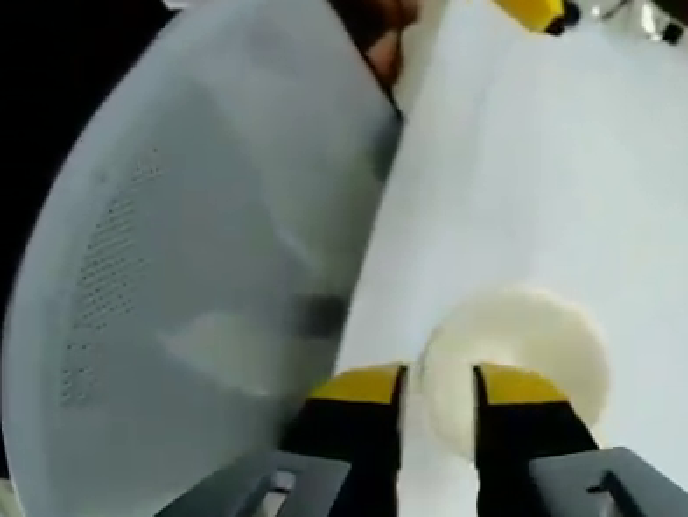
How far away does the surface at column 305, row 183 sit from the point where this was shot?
10.0in

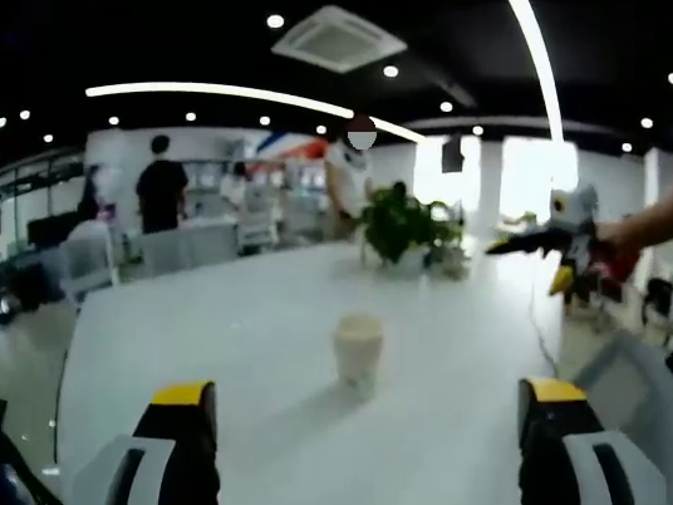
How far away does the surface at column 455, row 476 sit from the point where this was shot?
7.4in

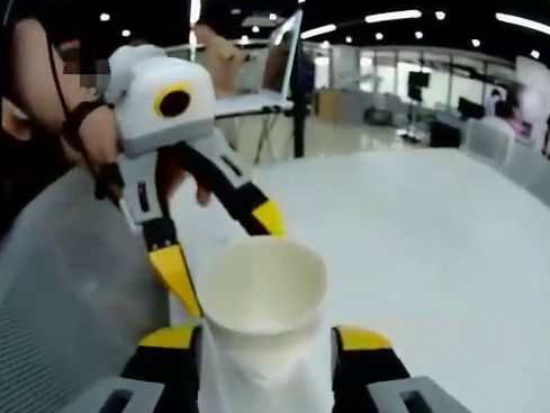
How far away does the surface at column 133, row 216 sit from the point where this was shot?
5.6in

